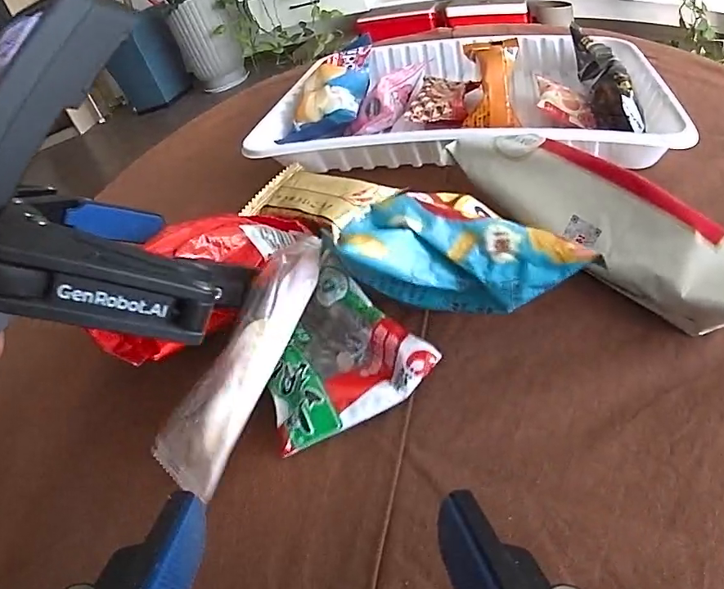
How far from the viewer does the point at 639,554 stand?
0.400 feet

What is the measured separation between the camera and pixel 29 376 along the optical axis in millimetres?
256

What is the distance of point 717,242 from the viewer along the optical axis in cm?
15.1

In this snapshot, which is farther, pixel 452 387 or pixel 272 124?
pixel 272 124

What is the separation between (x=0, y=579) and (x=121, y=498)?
0.08m

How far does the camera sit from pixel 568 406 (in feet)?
0.55

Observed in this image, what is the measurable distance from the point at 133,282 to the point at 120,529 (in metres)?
0.11

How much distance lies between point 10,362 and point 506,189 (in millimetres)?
317

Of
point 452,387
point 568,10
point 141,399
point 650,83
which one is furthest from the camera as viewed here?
point 568,10

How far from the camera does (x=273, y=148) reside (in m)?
0.32

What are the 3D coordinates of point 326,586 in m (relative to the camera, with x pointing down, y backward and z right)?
(0.092, -0.140, -0.010)

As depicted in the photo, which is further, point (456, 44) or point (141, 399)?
point (456, 44)

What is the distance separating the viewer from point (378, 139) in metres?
0.29

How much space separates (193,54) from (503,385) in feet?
8.00

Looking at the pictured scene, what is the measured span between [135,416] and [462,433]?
14.7 cm

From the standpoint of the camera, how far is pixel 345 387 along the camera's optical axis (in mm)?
191

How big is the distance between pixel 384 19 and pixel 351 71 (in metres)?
1.89

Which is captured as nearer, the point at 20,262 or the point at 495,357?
the point at 20,262

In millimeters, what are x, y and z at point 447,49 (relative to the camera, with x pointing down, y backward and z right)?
(-218, -406, 78)

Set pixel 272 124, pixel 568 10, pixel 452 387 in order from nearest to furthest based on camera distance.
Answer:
pixel 452 387, pixel 272 124, pixel 568 10

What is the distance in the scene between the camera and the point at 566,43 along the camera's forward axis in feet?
1.22

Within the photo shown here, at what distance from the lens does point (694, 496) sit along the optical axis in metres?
0.13

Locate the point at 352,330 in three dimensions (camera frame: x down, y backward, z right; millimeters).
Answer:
(14, -203, -4)
